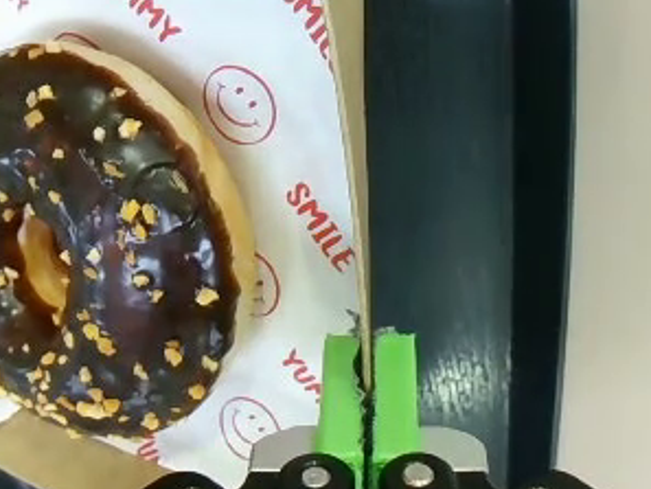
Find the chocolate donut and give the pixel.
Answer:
[77, 240]

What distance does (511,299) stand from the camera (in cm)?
32.9

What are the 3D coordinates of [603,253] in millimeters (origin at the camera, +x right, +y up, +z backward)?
(117, -5, -322)

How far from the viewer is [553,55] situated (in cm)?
26.5

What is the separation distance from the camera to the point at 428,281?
0.329m

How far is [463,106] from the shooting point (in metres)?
0.293

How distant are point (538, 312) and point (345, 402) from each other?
0.209 meters

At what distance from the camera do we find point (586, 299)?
1.091ft

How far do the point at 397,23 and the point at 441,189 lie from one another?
0.224ft

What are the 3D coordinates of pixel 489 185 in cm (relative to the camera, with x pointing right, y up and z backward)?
(6.4, 2.3, -30.7)

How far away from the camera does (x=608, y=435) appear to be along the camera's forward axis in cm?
36.8

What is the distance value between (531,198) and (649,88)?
0.064 meters

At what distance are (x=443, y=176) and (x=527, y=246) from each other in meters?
0.044

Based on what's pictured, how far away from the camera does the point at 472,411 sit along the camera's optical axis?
1.177ft

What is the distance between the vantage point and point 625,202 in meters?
0.310
